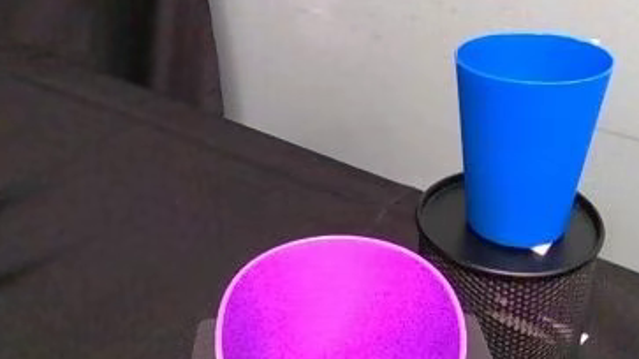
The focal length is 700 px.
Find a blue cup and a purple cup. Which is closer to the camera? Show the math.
Blue cup: at (528, 88), depth ≈ 26.2 cm
Purple cup: at (342, 329), depth ≈ 17.0 cm
Compare the depths: 17.0 < 26.2
Answer: purple cup
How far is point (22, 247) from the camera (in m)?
0.486
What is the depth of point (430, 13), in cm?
78.2
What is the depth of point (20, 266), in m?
0.467
